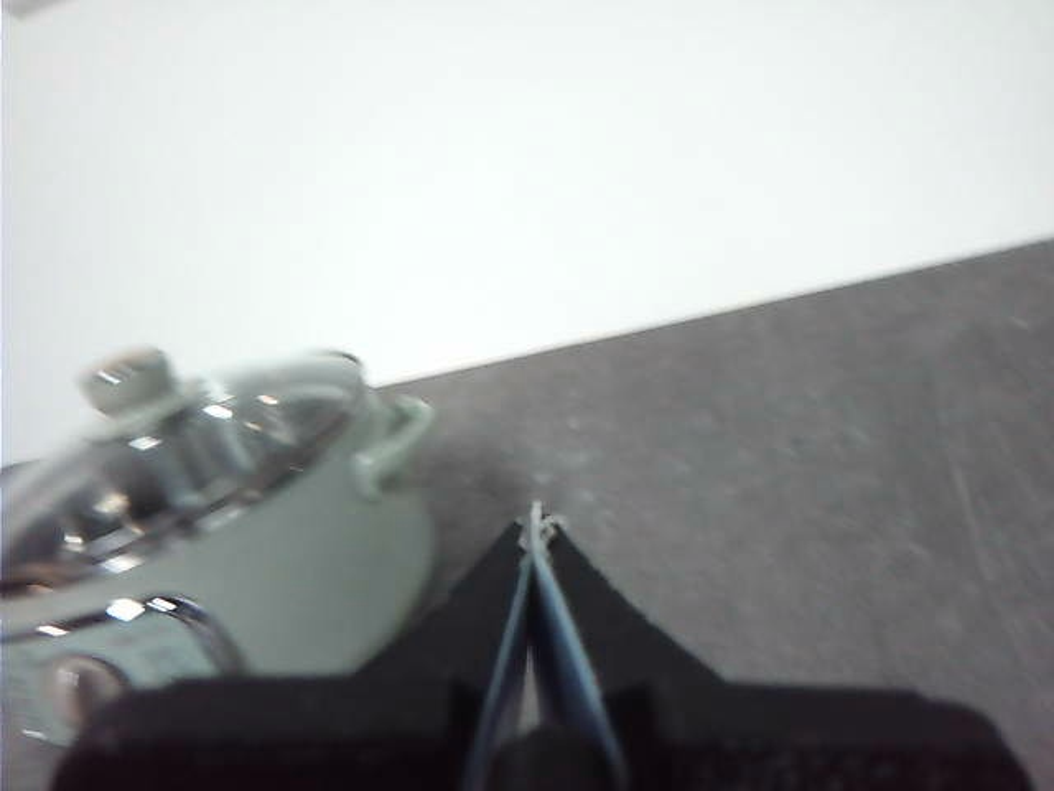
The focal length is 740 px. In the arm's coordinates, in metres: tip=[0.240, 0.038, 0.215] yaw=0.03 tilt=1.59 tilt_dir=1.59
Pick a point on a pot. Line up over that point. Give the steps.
Pot: at (249, 562)
Spot straight below the gripper: below the picture
Offset right in the picture ≈ -0.162 m
Offset up in the picture ≈ 0.185 m
Picture right, in the arm's axes = (cos(yaw), sin(yaw)) = (cos(0.03), sin(0.03)) = (1.000, 0.030)
Picture up, in the arm's axes = (-sin(yaw), cos(yaw)) = (-0.030, 1.000)
Move = offset right × picture right + offset up × picture up = -0.162 × (1.000, 0.030) + 0.185 × (-0.030, 1.000) = (-0.168, 0.180) m
Goal = tip + move = (0.240, 0.038) + (-0.168, 0.180) = (0.072, 0.218) m
Length of the move = √((-0.168)² + 0.180²) = 0.246 m
Lined up to begin with (within 0.02 m)? 0.246 ≥ 0.02, so no
